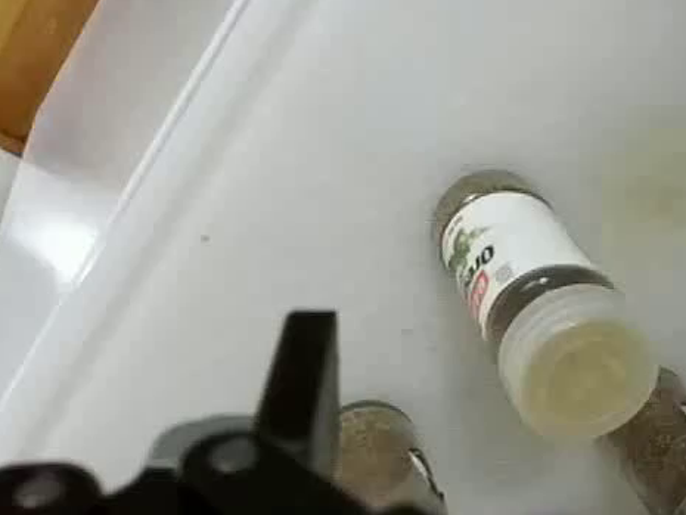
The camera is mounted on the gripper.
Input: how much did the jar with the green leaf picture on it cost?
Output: Can't tell the price from the photo.
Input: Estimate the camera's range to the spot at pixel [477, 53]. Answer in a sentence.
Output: From where the picture was taken, the spot at pixel [477, 53] is about 38.2 centimeters away.
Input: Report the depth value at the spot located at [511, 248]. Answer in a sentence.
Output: Relative to the camera, the spot located at [511, 248] sits at a depth of 34.5 centimeters.
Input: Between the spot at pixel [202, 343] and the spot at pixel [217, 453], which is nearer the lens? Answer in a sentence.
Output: The nearer to the camera, of the spot at pixel [217, 453] and the spot at pixel [202, 343], is the spot at pixel [217, 453].
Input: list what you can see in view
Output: A labelled spice jar, two more partly visible jars, a white bin or tray, an orange-brown object in the corner and the black gripper.
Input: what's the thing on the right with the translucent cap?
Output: a spice jar
